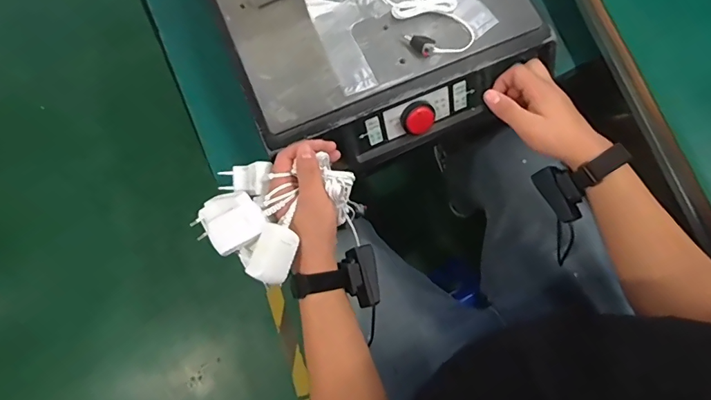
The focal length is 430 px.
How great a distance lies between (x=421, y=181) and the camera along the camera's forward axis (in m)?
1.23

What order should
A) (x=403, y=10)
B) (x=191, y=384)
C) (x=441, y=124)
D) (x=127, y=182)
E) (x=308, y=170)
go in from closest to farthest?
(x=308, y=170)
(x=403, y=10)
(x=441, y=124)
(x=191, y=384)
(x=127, y=182)

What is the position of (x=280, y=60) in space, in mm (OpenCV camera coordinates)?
(-91, -168, 525)

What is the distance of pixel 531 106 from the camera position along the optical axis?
0.52 meters

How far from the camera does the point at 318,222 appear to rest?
1.560 feet

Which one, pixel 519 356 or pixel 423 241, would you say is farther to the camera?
pixel 423 241

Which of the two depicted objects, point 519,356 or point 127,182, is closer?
point 519,356

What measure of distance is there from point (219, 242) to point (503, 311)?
422 mm

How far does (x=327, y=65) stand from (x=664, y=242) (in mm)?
417

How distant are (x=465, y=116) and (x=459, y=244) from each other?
69.5 centimetres

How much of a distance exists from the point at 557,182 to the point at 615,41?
0.19 m

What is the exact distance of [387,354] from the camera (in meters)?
0.57

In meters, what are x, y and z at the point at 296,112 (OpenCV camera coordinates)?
(-0.069, -0.101, 0.508)

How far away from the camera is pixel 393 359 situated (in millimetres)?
567

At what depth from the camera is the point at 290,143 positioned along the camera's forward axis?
511mm

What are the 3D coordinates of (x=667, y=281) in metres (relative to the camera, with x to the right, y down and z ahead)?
(0.321, 0.084, 0.449)

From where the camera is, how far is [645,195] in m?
0.48

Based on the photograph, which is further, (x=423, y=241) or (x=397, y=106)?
(x=423, y=241)

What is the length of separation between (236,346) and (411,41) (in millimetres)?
912

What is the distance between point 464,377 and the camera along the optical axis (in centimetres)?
46.0

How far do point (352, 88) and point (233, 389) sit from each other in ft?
3.07

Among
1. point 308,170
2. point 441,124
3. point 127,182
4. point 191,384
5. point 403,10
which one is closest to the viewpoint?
point 308,170

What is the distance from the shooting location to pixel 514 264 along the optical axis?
2.106 feet
